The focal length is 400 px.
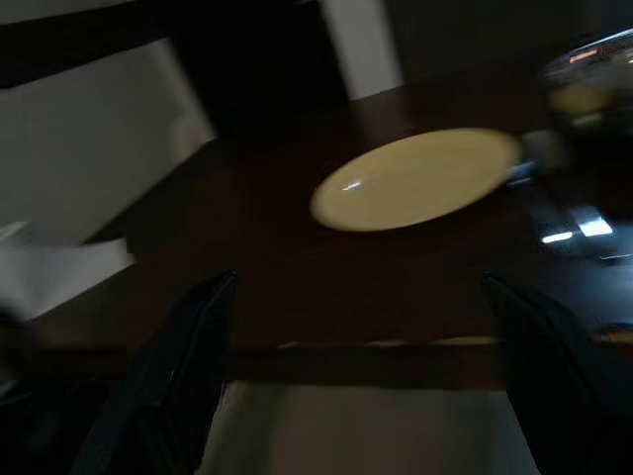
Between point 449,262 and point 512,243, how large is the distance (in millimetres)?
45

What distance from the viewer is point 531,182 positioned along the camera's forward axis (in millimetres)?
330

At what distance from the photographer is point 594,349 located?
2.84 inches

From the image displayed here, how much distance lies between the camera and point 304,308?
31.1 centimetres

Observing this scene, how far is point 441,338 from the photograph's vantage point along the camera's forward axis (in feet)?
0.785

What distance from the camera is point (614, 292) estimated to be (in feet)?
0.717

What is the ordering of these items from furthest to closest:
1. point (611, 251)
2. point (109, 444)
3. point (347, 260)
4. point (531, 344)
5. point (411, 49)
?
point (411, 49) → point (347, 260) → point (611, 251) → point (531, 344) → point (109, 444)

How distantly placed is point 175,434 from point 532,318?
7.1 centimetres

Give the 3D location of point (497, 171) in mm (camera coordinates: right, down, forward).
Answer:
(156, -53, 345)

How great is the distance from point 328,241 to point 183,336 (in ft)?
0.989

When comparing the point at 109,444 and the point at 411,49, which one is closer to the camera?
the point at 109,444

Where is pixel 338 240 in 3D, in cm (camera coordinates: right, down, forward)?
(2.0, 0.7, 37.0)

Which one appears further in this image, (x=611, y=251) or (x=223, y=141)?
(x=223, y=141)

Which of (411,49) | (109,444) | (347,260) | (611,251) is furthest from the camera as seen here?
(411,49)

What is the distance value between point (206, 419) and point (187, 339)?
0.018 m

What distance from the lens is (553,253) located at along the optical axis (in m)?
0.260

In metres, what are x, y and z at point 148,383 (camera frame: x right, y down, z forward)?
(-0.028, 0.025, 0.067)

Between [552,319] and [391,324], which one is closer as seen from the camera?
[552,319]

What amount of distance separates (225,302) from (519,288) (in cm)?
6.9

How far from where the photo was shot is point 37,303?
0.465m

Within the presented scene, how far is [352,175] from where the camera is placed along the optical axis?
1.504ft

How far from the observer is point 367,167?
18.14 inches
